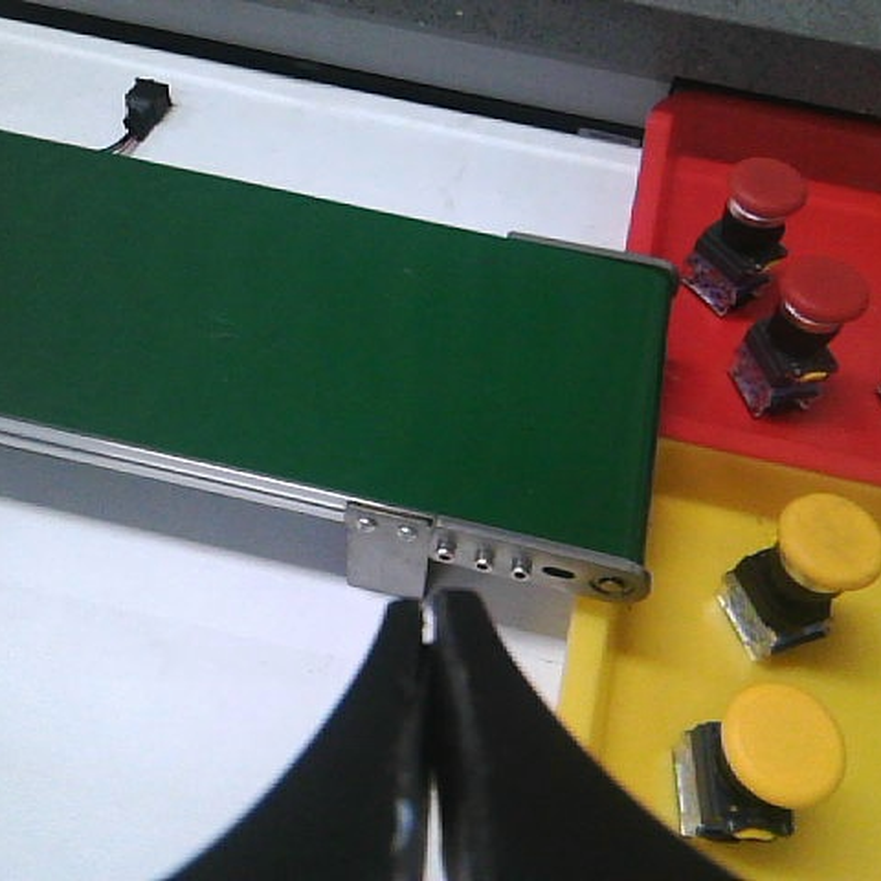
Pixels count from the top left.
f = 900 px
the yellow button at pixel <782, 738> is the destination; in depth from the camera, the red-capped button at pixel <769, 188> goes closer
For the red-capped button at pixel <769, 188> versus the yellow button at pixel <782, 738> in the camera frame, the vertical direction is up.
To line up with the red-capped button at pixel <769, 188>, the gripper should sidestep right.
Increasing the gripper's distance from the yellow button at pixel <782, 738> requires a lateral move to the left.
